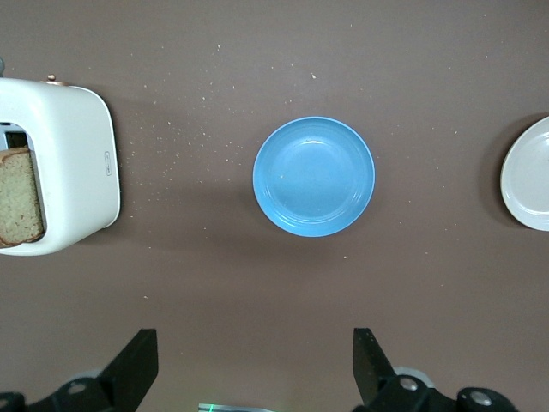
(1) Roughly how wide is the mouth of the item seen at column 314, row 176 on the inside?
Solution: approximately 0.19 metres
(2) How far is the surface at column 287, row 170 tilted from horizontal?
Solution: approximately 1 degree
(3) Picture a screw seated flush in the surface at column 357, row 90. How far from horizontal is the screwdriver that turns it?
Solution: approximately 90 degrees
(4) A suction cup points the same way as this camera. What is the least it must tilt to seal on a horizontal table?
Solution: approximately 14 degrees
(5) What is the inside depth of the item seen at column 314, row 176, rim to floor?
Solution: approximately 0.02 metres
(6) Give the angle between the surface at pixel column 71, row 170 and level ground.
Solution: approximately 85 degrees
